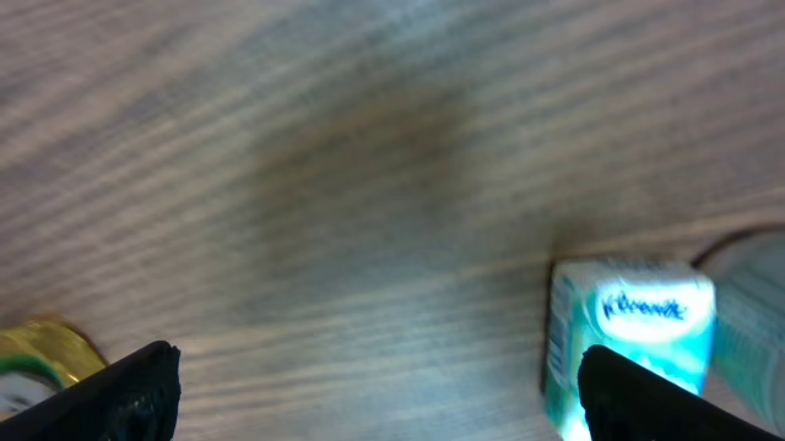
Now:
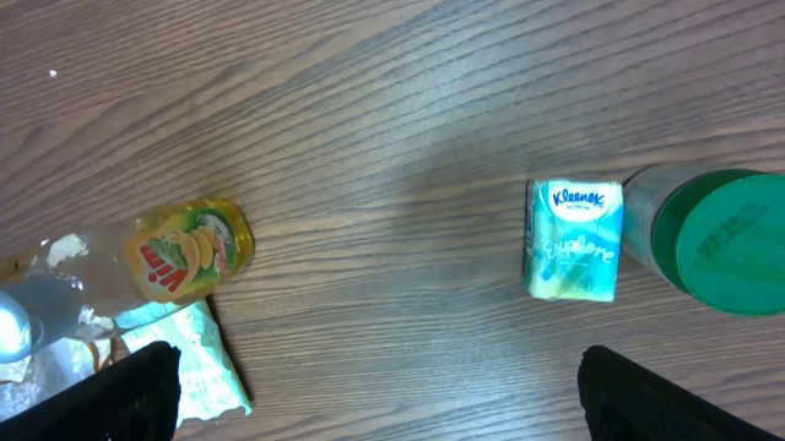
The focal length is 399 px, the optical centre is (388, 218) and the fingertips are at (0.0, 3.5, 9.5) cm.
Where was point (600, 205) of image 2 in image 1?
[680, 318]
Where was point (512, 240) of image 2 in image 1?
[524, 348]
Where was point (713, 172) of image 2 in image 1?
out of view
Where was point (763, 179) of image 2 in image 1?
out of view
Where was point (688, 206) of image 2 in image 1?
out of view
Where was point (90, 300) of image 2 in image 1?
out of view
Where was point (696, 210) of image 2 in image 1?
out of view
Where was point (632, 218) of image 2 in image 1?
[729, 336]
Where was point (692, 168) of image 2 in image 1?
out of view
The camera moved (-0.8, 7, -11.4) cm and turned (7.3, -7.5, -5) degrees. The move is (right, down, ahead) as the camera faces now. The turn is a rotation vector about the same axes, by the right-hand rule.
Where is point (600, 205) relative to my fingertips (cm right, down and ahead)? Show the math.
Match in image 1: (680, 318)
Lens distortion: small
Corrected for the turn = (680, 318) rotated by (-7.3, 7.5, 5) degrees = (773, 422)
Parallax in y = 422 - 205 = 217 px
Pixels from centre = 422 - 218 = 204 px
Depth = (focal length × move down - pixels from centre × move ahead) / parallax = (399 × 7 - 204 × (-11.4)) / 217 = (2793 - (-2325.6)) / 217 = 5118.6 / 217 = 23.6 cm
Right of the camera = (x - centre x) × depth / focal length = (600 - 388) × 23.6 / 399 = 12.5 cm
Down from the camera = (y - centre y) × depth / focal length = (205 - 218) × 23.6 / 399 = -0.8 cm
From the fingertips = (right, down, depth) - fingertips = (12.5, -0.8, 23.6) - (0.0, 3.5, 9.5) = (12.5, -4.3, 14.1) cm
Between the fingers? no
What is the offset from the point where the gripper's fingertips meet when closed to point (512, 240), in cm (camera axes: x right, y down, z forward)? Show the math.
Match in image 1: (524, 348)
Lens distortion: small
Corrected for the turn = (524, 348) rotated by (-7.3, 7.5, 5) degrees = (579, 432)
Parallax in y = 432 - 240 = 192 px
Pixels from centre = 432 - 218 = 214 px
Depth = (focal length × move down - pixels from centre × move ahead) / parallax = (399 × 7 - 214 × (-11.4)) / 192 = (2793 - (-2439.6)) / 192 = 5232.6 / 192 = 27.3 cm
Right of the camera = (x - centre x) × depth / focal length = (512 - 388) × 27.3 / 399 = 8.5 cm
Down from the camera = (y - centre y) × depth / focal length = (240 - 218) × 27.3 / 399 = 1.5 cm
From the fingertips = (right, down, depth) - fingertips = (8.5, 1.5, 27.3) - (0.0, 3.5, 9.5) = (8.5, -2.0, 17.8) cm
Between the fingers? no
